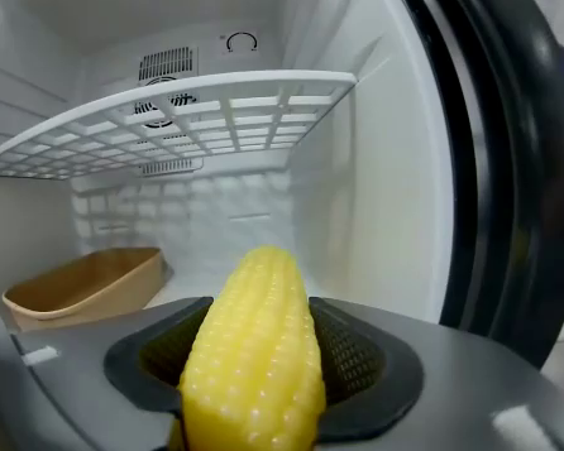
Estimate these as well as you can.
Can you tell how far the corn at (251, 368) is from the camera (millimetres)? 62 millimetres
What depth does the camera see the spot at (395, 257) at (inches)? 3 inches
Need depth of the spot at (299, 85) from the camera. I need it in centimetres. 8 centimetres
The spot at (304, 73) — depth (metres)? 0.08 metres
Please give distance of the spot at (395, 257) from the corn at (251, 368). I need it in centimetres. 8 centimetres
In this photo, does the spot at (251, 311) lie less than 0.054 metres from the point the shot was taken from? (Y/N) N
